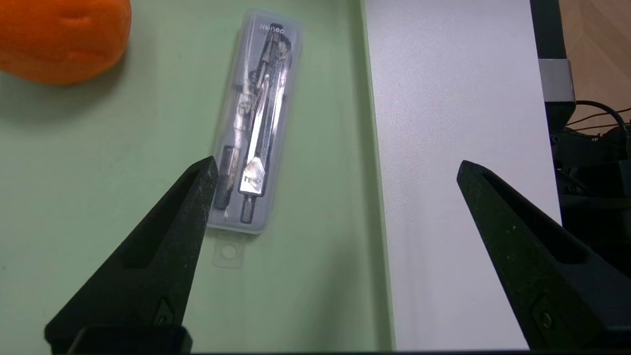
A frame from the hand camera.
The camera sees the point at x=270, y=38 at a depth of 18.9 centimetres.
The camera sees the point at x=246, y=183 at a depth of 17.4 centimetres.
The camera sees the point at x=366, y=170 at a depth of 20.3 centimetres.
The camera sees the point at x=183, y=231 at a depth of 8.9 centimetres.
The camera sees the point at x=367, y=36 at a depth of 21.1 centimetres.
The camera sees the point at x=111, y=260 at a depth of 7.5 centimetres.
